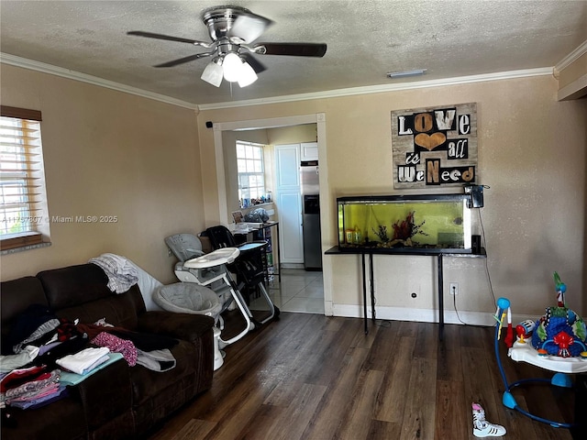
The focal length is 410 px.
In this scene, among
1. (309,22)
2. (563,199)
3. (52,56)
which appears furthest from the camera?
(563,199)

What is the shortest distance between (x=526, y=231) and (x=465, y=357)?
1.35 meters

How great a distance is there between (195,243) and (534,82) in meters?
3.56

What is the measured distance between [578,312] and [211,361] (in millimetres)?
3264

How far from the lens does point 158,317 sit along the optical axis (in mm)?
3113

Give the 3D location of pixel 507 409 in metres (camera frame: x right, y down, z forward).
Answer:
(1.34, 1.18, 2.58)

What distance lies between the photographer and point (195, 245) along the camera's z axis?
14.3ft

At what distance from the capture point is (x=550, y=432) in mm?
2336

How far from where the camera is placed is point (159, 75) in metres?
3.33

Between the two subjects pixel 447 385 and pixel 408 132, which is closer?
pixel 447 385

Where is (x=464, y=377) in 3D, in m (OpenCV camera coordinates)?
(1.25, 1.15, 3.01)

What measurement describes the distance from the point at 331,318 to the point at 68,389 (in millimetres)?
2799

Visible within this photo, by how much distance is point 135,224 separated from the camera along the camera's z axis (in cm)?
374

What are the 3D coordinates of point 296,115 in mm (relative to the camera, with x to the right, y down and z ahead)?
(34, -1120, 4398)

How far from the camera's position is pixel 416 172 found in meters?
4.03

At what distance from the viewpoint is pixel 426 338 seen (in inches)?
148

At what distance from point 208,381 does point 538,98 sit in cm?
365

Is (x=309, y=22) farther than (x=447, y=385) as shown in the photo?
No

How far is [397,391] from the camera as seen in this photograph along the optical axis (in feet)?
9.40

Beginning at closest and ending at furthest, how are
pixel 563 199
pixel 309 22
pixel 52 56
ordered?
pixel 309 22 < pixel 52 56 < pixel 563 199

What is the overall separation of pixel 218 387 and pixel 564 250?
3218mm

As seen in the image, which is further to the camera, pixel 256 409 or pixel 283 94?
pixel 283 94

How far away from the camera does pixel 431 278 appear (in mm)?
4109
